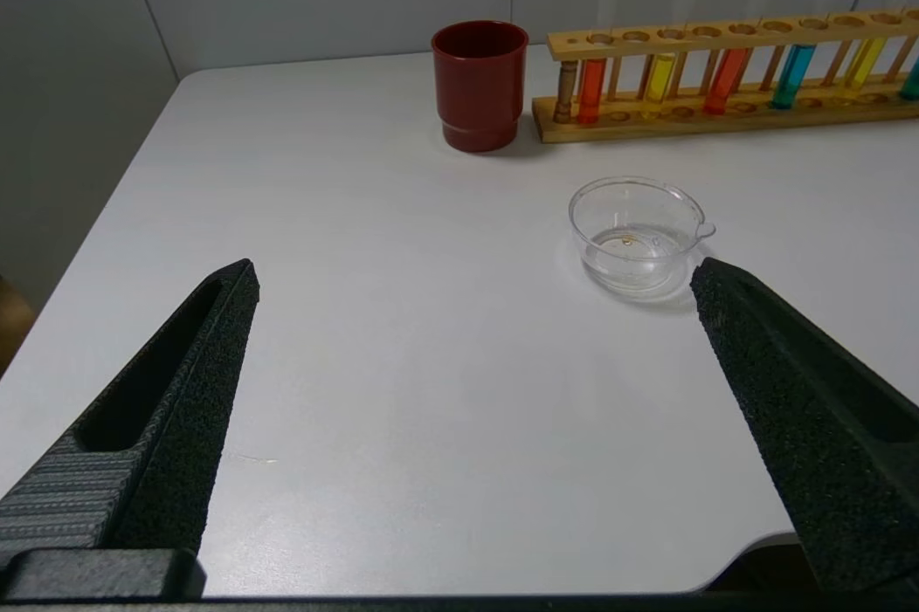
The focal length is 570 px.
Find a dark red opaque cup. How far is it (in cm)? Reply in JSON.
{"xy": [469, 76], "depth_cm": 46.0}
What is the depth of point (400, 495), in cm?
29.1
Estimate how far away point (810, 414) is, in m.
0.09
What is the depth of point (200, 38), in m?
0.66
